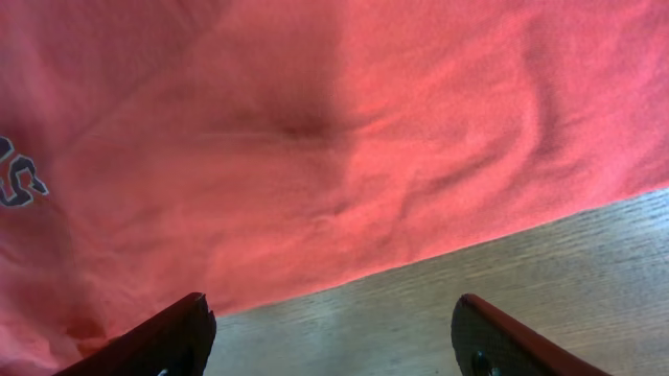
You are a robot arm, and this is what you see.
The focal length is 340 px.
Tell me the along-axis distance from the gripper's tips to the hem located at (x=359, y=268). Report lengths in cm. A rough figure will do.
8

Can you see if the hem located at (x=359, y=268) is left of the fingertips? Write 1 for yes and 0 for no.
0

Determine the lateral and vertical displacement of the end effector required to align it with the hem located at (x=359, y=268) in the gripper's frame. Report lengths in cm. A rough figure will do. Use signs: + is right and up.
[1, -5]

